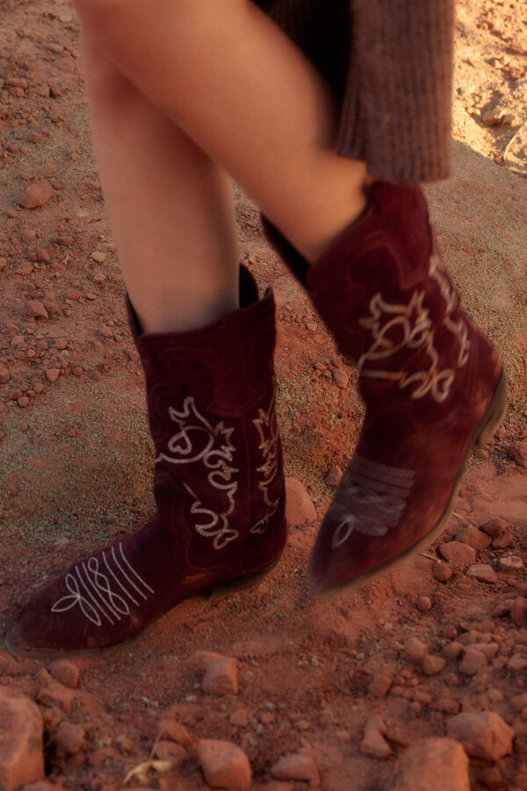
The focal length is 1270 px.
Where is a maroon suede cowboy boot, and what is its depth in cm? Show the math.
Pixel: (399, 382)
Endpoints: (395, 185), (395, 562)
Apparent span = 562 - 185 = 377 px
Physical span ≈ 29.0 cm
Distance from the camera = focal length × physical span / apparent span = 1270 × 29.0 / 377 = 97.7 cm
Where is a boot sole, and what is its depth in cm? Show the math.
Pixel: (430, 537)
Endpoints: (323, 597), (506, 375)
Apparent span = √((506 - 323)² + (597 - 375)²) = 288 px
Physical span ≈ 23.6 cm
Distance from the camera = focal length × physical span / apparent span = 1270 × 23.6 / 288 = 104.1 cm
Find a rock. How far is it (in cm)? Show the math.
Pixel: (481, 734)
Endpoints: (447, 721), (511, 746)
Apparent span = √((511 - 447)² + (746 - 721)²) = 69 px
Physical span ≈ 5.1 cm
Distance from the camera = focal length × physical span / apparent span = 1270 × 5.1 / 69 = 93.9 cm
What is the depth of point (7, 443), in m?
1.41
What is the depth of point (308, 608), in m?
1.20
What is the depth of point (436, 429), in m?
0.99
